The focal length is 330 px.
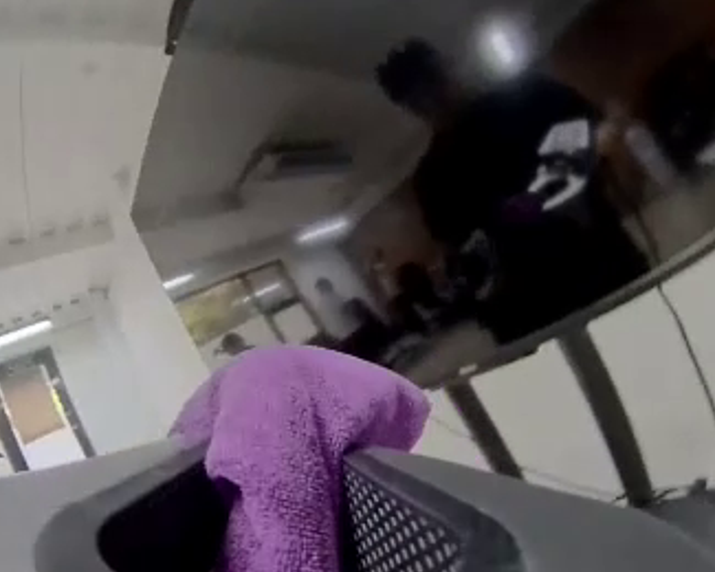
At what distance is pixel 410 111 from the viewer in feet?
1.036

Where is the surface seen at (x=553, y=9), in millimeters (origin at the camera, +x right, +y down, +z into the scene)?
(174, -220, 215)

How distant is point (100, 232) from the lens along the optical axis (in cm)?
225.5

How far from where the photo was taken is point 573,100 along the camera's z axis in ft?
0.778

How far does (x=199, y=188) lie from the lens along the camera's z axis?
55.2 cm

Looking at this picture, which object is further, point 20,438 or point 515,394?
point 20,438

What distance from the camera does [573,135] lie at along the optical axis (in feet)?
0.811

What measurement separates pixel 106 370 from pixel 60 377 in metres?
0.534

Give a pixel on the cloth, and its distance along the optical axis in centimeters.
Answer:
(284, 557), 7.7 centimeters

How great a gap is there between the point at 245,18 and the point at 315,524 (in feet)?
1.824

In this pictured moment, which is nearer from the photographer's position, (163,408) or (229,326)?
(229,326)

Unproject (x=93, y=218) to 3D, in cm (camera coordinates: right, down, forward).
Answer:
(-214.5, -54.3, 215.9)

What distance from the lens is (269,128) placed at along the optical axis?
1.378 ft

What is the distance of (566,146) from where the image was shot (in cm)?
25.3

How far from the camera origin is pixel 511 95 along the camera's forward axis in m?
0.262

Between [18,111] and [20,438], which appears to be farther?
[20,438]

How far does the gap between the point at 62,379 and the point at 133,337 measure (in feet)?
3.389

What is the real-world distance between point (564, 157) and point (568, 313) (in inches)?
5.35
